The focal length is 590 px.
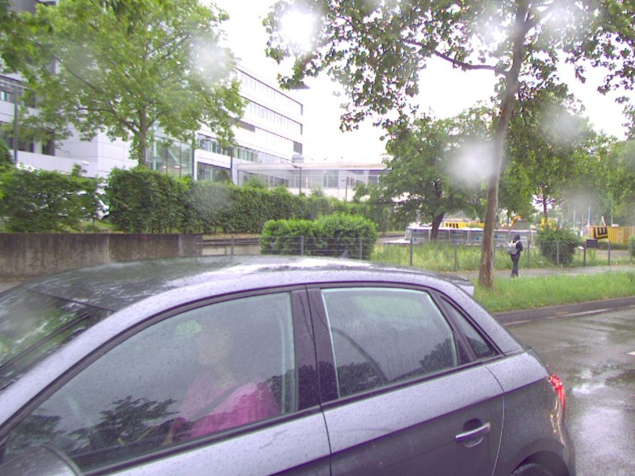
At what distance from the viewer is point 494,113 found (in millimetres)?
16515

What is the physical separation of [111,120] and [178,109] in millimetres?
6933

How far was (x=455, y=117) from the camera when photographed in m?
35.9

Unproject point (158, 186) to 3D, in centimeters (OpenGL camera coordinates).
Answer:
(-485, 154, -1890)

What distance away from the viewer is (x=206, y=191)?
21739 millimetres

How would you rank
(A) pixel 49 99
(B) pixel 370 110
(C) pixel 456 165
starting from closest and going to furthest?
(B) pixel 370 110
(A) pixel 49 99
(C) pixel 456 165

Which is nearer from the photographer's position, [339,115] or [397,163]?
[339,115]

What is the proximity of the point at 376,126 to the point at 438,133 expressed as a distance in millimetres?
19425

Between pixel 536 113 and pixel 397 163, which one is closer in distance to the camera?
pixel 536 113

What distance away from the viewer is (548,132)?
1511 centimetres

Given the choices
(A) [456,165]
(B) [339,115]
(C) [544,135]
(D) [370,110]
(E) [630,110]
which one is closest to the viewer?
(D) [370,110]

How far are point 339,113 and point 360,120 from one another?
0.66 m

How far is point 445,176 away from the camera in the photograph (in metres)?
31.6

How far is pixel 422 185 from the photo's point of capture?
35.0 metres

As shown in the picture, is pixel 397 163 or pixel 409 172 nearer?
pixel 409 172

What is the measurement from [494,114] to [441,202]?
56.6 feet

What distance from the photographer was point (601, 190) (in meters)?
46.8

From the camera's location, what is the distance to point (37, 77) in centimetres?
918

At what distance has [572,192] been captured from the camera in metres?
50.6

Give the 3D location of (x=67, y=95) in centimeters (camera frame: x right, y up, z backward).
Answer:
(-1229, 684, -3089)

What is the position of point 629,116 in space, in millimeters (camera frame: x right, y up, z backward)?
(12823, 4812, -23124)

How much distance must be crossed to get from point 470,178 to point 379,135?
63.0 feet

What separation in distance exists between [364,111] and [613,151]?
717 inches
